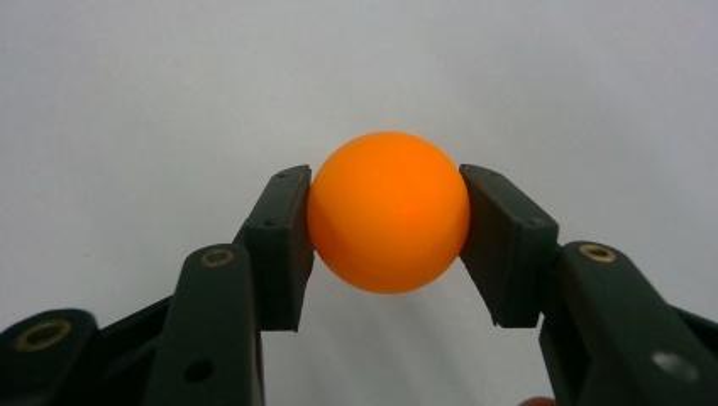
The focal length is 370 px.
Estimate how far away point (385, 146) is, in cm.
9.5
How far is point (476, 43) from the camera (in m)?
0.174
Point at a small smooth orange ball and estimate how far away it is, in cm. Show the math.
Location: (386, 207)
Endpoints: (388, 132), (388, 291)
Size in pixels = 291 - 132 = 159 px
True size ≈ 4.1 cm
Distance from the camera = focal length * true size / size in pixels = 370 * 4.1 / 159 = 9.5 cm
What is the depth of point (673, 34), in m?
0.172
